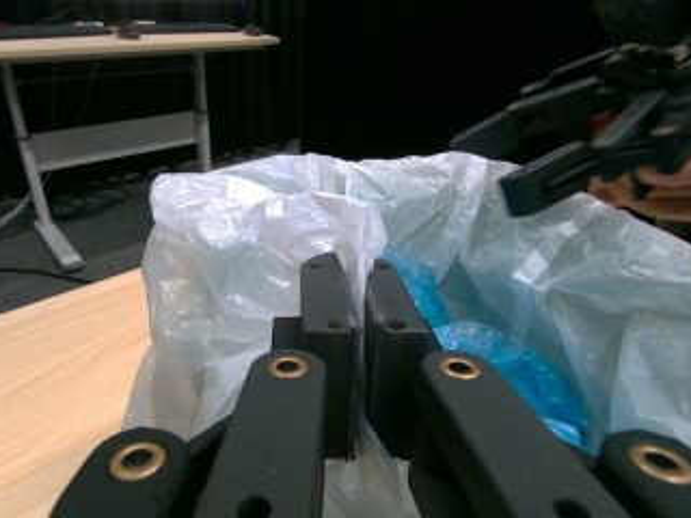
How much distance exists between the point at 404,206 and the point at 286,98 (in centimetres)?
257.4

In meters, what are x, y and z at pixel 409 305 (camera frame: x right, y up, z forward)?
(0.011, -0.008, 0.087)

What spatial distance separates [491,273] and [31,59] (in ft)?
4.95

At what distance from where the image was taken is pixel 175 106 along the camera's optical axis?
6.751 feet

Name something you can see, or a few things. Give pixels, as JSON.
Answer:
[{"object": "white bag", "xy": [255, 216]}, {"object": "blue bag", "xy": [504, 365]}]

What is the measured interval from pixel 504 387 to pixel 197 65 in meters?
2.07

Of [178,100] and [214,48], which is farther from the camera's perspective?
[178,100]

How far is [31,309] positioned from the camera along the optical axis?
17.20 inches

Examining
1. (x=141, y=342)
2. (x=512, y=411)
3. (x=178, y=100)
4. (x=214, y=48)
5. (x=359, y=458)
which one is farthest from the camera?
(x=178, y=100)

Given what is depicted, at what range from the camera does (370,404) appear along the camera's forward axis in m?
0.08

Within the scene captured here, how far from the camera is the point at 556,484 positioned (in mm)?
51

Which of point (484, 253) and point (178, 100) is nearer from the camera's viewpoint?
point (484, 253)

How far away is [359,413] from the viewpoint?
86mm

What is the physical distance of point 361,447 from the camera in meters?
0.09

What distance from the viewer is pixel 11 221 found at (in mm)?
1842

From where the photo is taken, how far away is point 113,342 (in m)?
0.41

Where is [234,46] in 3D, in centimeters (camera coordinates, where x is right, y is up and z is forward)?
(-40.3, 77.0, 166.2)

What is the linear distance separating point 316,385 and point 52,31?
71.22 inches
